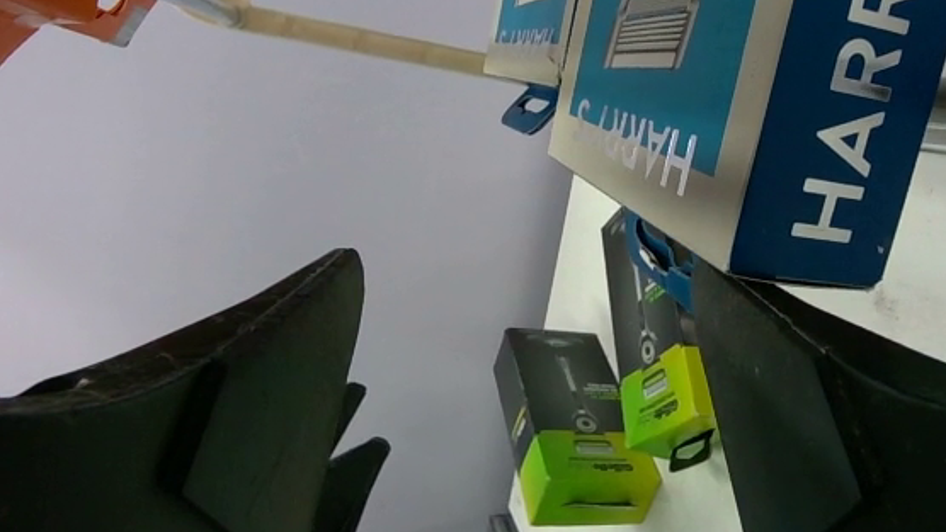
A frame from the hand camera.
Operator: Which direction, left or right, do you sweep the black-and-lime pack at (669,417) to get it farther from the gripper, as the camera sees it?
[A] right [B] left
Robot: [A]
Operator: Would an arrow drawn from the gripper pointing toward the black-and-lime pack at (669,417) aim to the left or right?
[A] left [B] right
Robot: [B]
